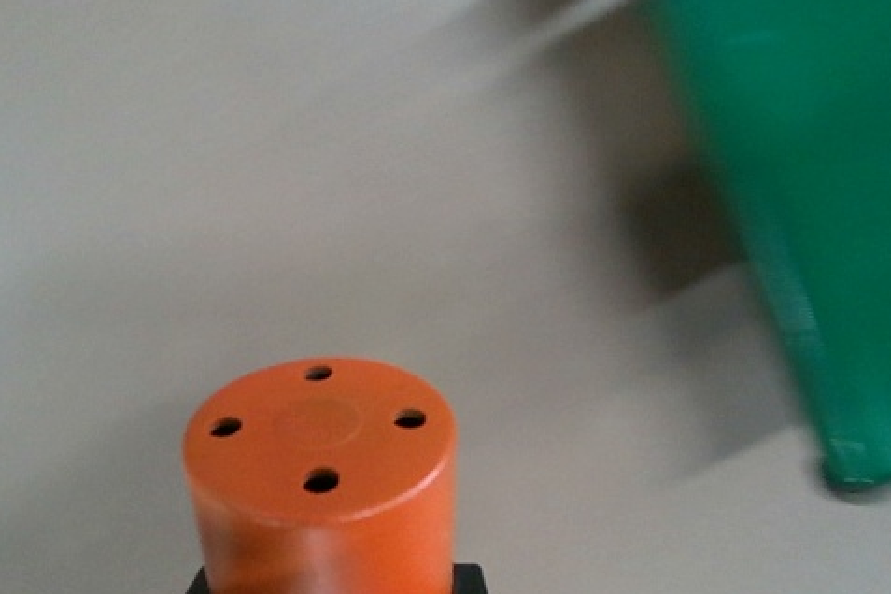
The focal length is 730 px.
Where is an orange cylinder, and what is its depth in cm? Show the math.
Location: (320, 460)
Edges: (206, 564), (451, 564)
Apparent span = 451 - 206 = 245 px
Physical span ≈ 4.1 cm
Distance = focal length * physical span / apparent span = 730 * 4.1 / 245 = 12.2 cm
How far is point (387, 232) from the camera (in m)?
0.23
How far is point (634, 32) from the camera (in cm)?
22.3
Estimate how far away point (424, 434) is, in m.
0.12
